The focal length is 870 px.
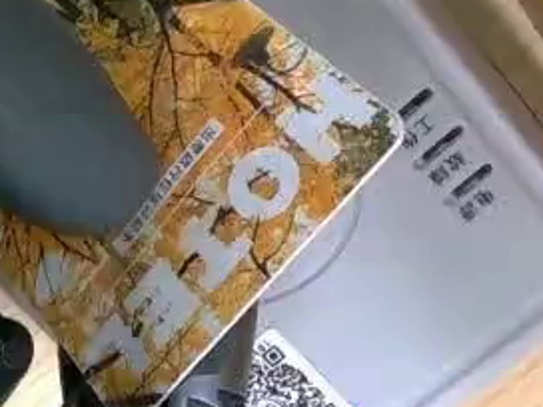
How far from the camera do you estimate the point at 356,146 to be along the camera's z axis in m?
0.12

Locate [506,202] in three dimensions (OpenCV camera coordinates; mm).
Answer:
(37, 0, 147)

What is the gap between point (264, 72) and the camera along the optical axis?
11.9 cm

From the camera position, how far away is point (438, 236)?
0.15 m

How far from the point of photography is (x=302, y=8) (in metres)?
0.14

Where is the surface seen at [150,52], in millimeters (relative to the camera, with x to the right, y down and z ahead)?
(-17, -21, 122)

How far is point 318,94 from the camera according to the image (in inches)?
4.64

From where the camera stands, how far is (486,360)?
15.4 cm

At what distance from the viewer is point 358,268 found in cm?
15.1

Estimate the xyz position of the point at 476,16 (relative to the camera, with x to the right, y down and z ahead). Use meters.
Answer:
(0.034, -0.031, 0.158)

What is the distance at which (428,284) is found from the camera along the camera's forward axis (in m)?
0.15

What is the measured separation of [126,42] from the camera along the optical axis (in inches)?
4.82

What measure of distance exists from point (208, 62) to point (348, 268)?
0.158ft
